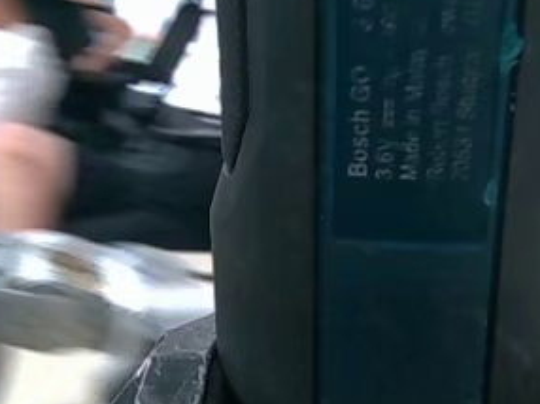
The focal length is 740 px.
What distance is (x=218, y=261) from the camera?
0.071m

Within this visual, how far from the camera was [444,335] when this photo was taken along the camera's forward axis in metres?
0.063

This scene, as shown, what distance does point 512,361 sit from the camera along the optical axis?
0.064 meters

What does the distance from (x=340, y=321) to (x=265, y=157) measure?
0.051 feet

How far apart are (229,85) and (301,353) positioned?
0.95 inches

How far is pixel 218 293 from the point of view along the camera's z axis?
7.2 cm

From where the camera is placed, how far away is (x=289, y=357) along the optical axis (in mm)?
67

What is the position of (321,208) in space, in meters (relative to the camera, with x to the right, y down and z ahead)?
(0.004, 0.001, 0.062)

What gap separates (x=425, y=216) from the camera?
6.0 centimetres

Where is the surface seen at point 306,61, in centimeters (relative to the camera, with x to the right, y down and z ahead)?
(0.3, -1.1, 6.0)

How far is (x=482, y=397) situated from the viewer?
2.56 inches

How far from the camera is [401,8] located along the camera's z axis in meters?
0.058

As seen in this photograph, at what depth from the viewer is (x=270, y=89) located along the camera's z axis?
6.2 centimetres

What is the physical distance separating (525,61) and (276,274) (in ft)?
0.089

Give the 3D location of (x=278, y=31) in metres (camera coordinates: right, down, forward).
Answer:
(0.001, -0.014, 0.061)
